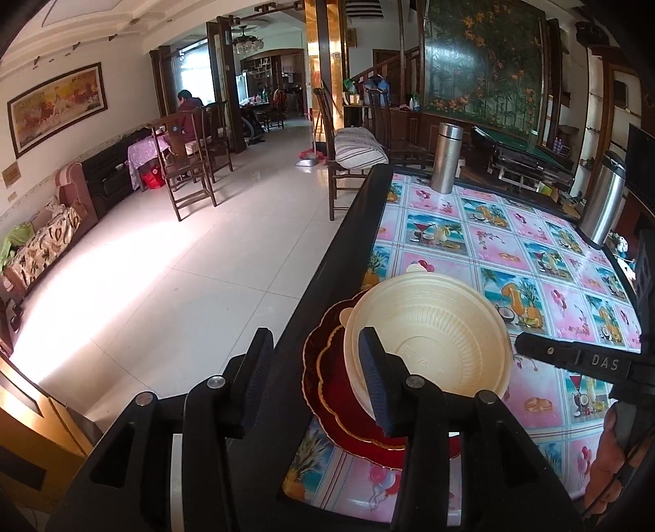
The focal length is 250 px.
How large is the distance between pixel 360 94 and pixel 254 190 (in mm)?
1819

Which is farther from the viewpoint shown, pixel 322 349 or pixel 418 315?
pixel 322 349

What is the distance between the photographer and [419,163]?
2066 mm

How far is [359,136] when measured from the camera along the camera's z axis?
1.67 meters

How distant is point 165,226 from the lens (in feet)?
6.92

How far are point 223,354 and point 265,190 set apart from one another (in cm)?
182.4

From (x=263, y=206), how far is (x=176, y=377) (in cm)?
163.3

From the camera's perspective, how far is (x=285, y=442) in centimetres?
19.6

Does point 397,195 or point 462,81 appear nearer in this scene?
point 397,195

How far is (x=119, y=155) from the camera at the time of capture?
9.262 feet

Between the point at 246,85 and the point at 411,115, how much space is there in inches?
170.06

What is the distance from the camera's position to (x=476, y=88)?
209.0cm

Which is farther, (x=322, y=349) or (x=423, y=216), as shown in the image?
(x=423, y=216)

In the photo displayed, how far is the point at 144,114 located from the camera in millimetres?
3255

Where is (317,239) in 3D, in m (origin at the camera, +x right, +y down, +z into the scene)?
(0.020, -0.207, 1.791)

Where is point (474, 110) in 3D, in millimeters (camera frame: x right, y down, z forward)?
(2065, -2039, 2290)

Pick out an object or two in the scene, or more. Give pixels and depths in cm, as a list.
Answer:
- patterned tablecloth (490, 246): 41.5 cm
- red plates (327, 380): 22.9 cm

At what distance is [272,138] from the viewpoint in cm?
438.8
